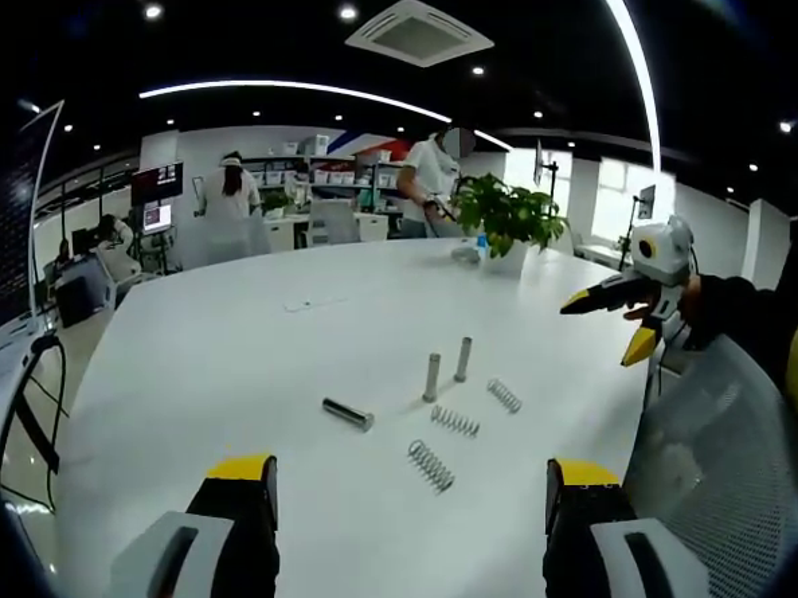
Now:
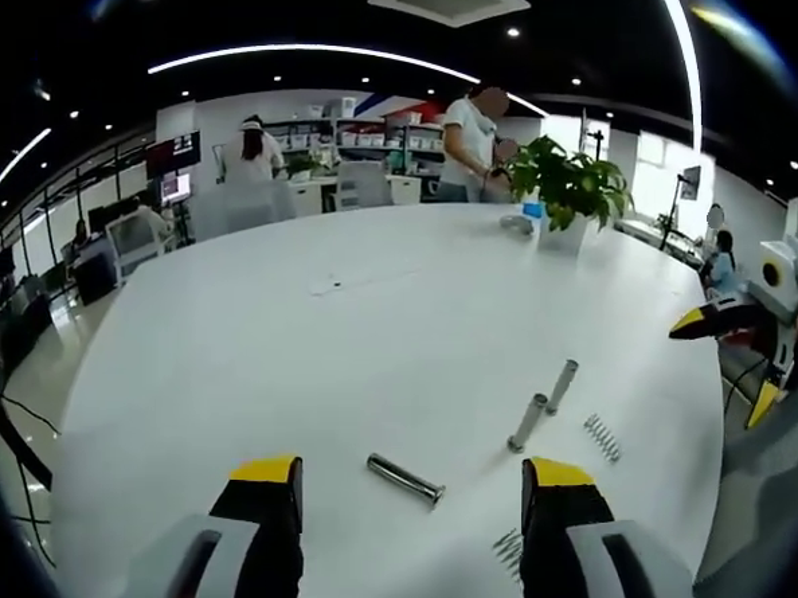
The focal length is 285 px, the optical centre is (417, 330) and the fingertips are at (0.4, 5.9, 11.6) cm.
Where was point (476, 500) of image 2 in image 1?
[396, 428]
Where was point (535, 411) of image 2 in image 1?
[433, 366]
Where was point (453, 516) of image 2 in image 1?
[378, 436]
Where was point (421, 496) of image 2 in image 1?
[355, 421]
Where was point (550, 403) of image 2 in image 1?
[457, 373]
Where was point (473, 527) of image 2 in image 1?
[392, 443]
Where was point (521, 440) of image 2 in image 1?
[431, 392]
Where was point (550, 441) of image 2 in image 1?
[457, 399]
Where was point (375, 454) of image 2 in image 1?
[327, 398]
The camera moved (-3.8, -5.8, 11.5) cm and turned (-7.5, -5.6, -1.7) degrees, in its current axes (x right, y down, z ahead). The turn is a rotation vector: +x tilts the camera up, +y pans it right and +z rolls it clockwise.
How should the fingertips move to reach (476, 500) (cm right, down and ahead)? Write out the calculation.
Same point in image 1: (396, 428)
Lens distortion: too large to triangulate
Depth ≈ 17.3 cm
Right of the camera ≈ 4.2 cm
Down from the camera ≈ 12.1 cm
From the fingertips = (right, down, depth) − fingertips = (4.2, 12.1, 17.3) − (0.4, 5.9, 11.6) = (3.8, 6.2, 5.7) cm
Is that point where the fingertips would close? no
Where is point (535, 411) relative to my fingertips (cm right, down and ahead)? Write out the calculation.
Same point in image 1: (433, 366)
Lens distortion: too large to triangulate
Depth ≈ 18.3 cm
Right of the camera ≈ 8.3 cm
Down from the camera ≈ 5.8 cm
From the fingertips = (right, down, depth) − fingertips = (8.3, 5.8, 18.3) − (0.4, 5.9, 11.6) = (7.9, -0.1, 6.7) cm
Is that point where the fingertips would close? no
